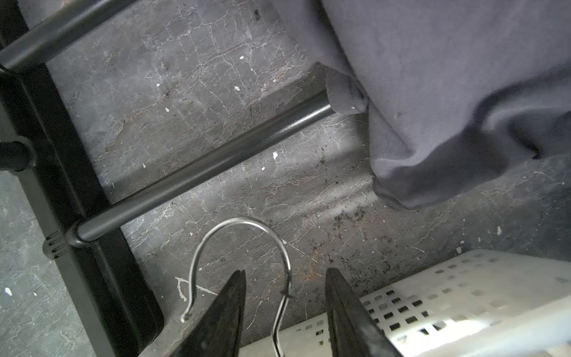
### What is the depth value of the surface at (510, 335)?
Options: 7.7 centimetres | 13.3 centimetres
7.7 centimetres

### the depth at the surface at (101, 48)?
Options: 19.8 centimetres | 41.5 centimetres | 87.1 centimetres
19.8 centimetres

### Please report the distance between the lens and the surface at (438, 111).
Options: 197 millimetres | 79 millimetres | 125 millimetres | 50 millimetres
125 millimetres

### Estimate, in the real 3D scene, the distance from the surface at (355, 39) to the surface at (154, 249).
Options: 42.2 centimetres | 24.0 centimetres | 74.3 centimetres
24.0 centimetres

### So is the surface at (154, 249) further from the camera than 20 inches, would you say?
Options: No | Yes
No

